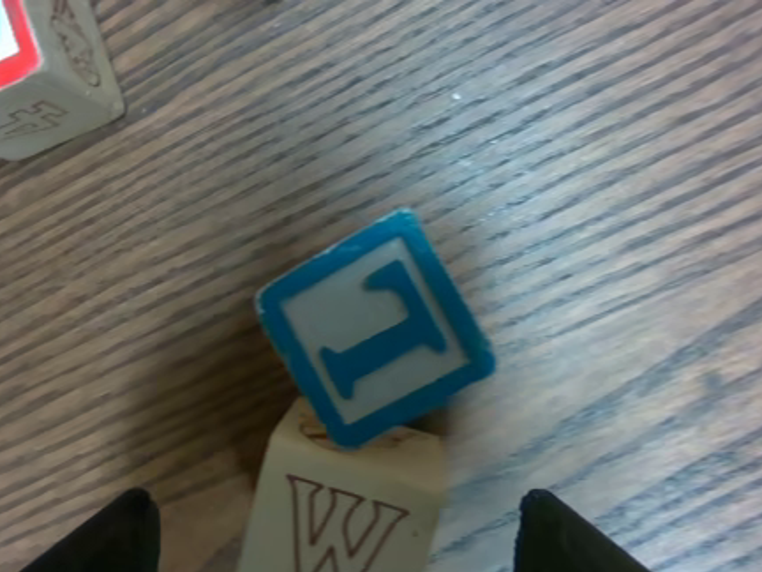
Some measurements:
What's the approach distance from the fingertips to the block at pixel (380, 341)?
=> 8 millimetres.
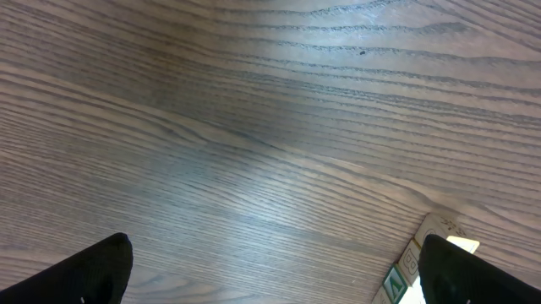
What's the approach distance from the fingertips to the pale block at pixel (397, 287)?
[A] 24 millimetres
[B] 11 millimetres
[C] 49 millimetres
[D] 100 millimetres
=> [D]
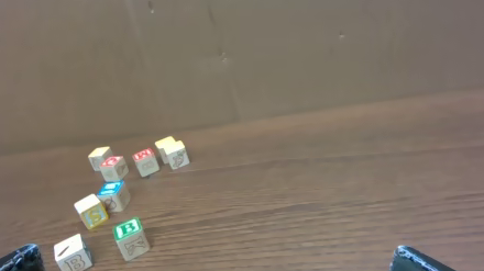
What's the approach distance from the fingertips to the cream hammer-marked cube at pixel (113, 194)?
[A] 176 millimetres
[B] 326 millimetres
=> [B]
